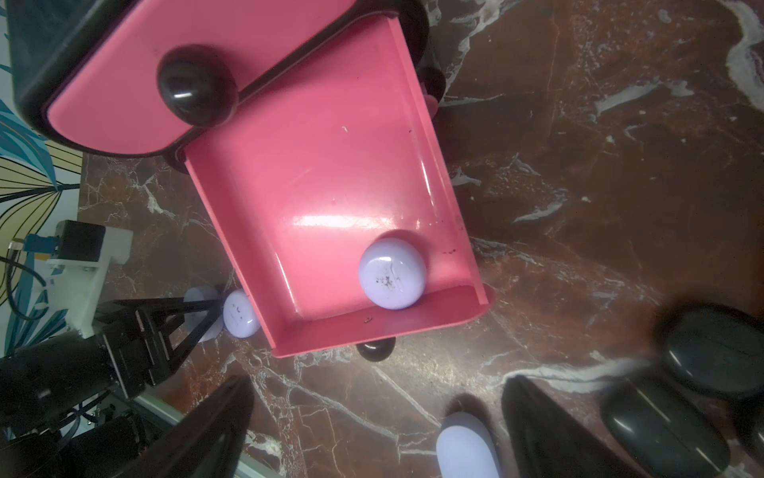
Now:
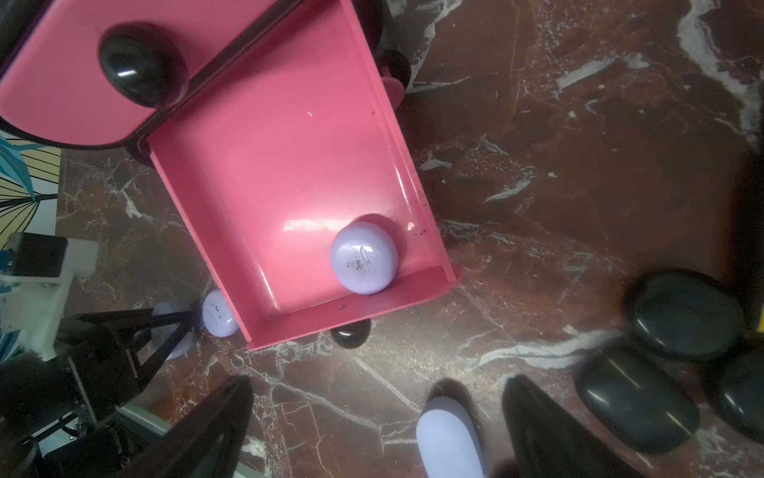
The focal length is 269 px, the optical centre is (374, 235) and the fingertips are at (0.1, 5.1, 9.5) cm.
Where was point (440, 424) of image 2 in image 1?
[460, 439]
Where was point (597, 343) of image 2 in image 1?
[624, 371]
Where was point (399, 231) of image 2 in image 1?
[428, 249]
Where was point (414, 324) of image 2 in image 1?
[436, 339]
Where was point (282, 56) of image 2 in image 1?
[320, 71]
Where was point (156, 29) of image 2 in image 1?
[211, 51]
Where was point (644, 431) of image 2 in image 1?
[670, 463]
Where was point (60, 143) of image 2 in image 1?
[103, 152]
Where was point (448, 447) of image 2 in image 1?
[467, 462]
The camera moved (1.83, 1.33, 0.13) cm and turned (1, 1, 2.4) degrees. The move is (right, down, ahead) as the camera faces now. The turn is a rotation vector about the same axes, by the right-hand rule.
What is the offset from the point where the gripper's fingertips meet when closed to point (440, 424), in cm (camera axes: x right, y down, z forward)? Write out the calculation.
Same point in image 1: (460, 439)
Lens distortion: small
Corrected for the turn = (460, 439) rotated by (-1, -1, -2.4) degrees = (465, 442)
Parallax in x = 465 - 440 = 25 px
Pixels from centre = 465 - 374 = 91 px
Depth = (focal length × move right - pixels from centre × move ahead) / parallax = (269 × 1.83 - 91 × 0.13) / 25 = (492.27 - 11.83) / 25 = 480.44 / 25 = 19.2 cm
Right of the camera ≈ 4.7 cm
Down from the camera ≈ 12.6 cm
Offset = (right, down, depth) - fingertips = (4.7, 12.6, 19.2) - (0.1, 5.1, 9.5) = (4.6, 7.5, 9.7) cm
Between the fingers? no
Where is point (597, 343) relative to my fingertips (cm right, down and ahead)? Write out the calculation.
Same point in image 1: (624, 371)
Lens distortion: small
Corrected for the turn = (624, 371) rotated by (-1, -1, -2.4) degrees = (623, 364)
Parallax in x = 623 - 597 = 26 px
Pixels from centre = 623 - 374 = 249 px
Depth = (focal length × move right - pixels from centre × move ahead) / parallax = (269 × 1.83 - 249 × 0.13) / 26 = (492.27 - 32.37) / 26 = 459.9 / 26 = 17.7 cm
Right of the camera ≈ 14.7 cm
Down from the camera ≈ 6.7 cm
Offset = (right, down, depth) - fingertips = (14.7, 6.7, 17.7) - (0.1, 5.1, 9.5) = (14.6, 1.6, 8.2) cm
Between the fingers? no
